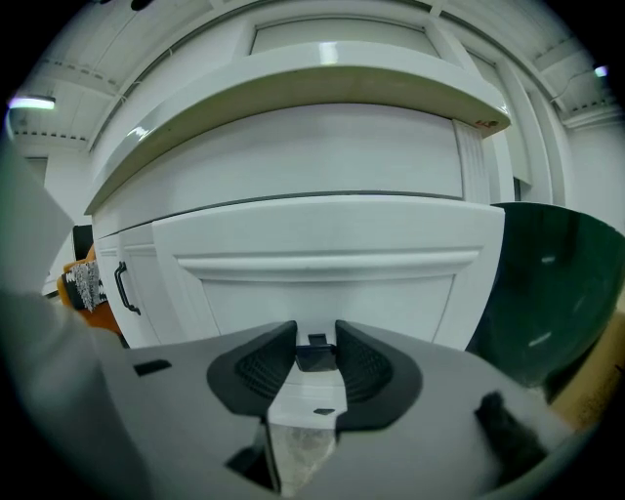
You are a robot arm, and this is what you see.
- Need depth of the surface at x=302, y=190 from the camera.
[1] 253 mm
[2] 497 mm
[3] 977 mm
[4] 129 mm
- 4
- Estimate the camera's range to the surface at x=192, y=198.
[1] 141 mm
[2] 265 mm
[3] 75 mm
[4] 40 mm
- 1
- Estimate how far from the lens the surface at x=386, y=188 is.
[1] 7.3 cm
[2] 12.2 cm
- 2
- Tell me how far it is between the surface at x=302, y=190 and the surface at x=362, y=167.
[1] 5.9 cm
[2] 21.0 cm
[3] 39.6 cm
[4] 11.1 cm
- 1
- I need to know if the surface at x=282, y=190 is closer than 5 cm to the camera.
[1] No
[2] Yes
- 1
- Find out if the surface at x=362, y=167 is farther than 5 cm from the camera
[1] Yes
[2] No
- 1
